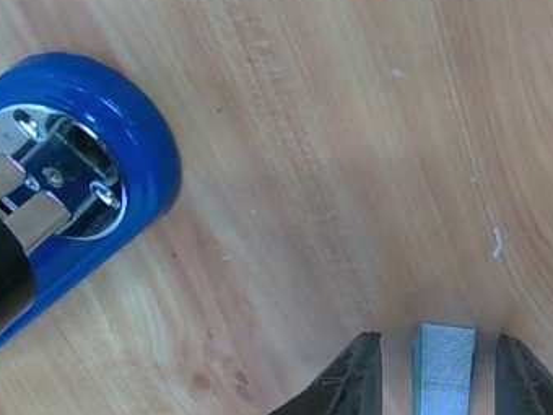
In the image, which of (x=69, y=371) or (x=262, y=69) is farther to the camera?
(x=69, y=371)

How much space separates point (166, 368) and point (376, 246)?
2.72 inches

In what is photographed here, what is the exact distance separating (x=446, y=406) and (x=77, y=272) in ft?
0.277

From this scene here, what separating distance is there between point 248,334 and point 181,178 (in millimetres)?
40

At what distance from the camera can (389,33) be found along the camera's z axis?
118mm

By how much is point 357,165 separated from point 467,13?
3.5 cm

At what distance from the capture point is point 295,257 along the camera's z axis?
0.149 metres

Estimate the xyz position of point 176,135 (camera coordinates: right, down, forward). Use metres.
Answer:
(-0.018, -0.013, 0.144)

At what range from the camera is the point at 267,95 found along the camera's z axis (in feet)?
0.433

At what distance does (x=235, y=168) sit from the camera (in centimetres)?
14.3

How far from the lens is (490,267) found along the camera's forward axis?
13.3 centimetres

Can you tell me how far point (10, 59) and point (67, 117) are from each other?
1.9 centimetres

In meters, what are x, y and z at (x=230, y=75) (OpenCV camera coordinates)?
(-0.007, -0.023, 0.133)

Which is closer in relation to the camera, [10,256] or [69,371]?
[10,256]

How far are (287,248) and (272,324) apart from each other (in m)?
0.022

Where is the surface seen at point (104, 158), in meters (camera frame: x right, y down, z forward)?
(-0.030, -0.008, 0.139)

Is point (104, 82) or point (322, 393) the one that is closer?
point (322, 393)

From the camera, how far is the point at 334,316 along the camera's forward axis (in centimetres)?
15.3

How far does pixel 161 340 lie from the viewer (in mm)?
176

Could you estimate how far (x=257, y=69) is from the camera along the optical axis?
0.130 metres

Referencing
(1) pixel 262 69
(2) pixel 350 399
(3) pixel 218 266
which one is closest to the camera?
(2) pixel 350 399

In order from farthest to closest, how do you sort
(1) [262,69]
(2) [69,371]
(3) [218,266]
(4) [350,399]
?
(2) [69,371] → (3) [218,266] → (1) [262,69] → (4) [350,399]

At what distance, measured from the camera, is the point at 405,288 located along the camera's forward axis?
14.3 cm
